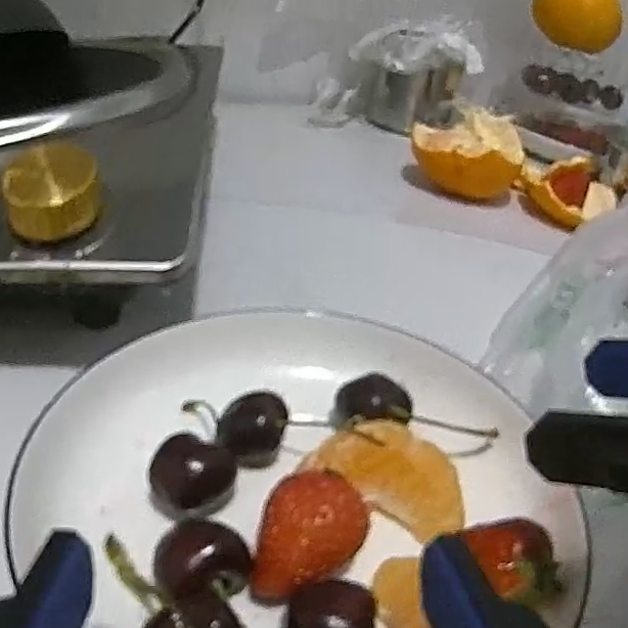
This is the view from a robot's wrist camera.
Before I pick it up, is the strawberry near (x=315, y=519) wider than 3 in?
No.

